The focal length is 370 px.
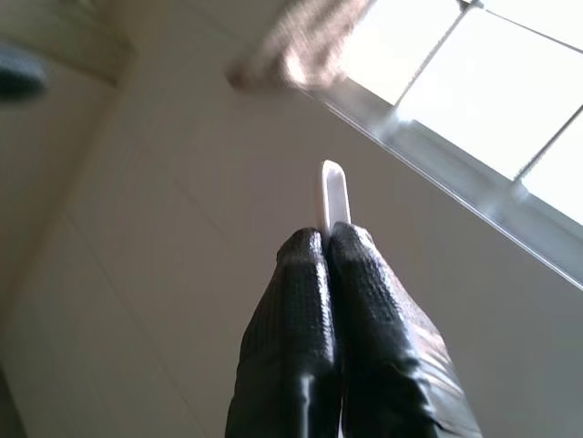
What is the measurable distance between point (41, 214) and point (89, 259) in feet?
0.512

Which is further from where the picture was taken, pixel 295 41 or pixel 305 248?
pixel 295 41

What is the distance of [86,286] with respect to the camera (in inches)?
33.24

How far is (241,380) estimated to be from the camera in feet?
0.201

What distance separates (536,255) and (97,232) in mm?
798

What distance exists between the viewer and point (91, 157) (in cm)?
81.8

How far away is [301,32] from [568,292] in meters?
0.415

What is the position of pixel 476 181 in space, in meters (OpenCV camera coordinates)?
(0.235, -0.042, 0.468)

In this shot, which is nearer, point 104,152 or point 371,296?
point 371,296

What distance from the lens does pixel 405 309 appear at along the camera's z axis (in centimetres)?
6.3

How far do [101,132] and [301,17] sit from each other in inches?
22.38

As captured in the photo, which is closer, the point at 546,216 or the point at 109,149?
the point at 546,216

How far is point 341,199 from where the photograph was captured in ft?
0.341

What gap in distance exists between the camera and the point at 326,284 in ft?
0.223

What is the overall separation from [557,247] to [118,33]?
91.2cm

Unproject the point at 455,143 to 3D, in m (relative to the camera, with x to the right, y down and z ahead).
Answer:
(0.231, -0.099, 0.519)

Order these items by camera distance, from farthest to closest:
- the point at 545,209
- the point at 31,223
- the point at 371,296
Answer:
the point at 31,223
the point at 545,209
the point at 371,296

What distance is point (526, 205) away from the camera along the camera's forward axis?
0.448 m

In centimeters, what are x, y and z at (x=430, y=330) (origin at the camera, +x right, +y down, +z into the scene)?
(2.4, 2.0, 6.4)

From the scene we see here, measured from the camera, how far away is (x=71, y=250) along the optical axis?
0.825m

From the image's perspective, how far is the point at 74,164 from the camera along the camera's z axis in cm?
82.5

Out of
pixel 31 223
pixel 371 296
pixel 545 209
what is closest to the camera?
pixel 371 296

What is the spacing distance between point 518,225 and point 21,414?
1.066 metres
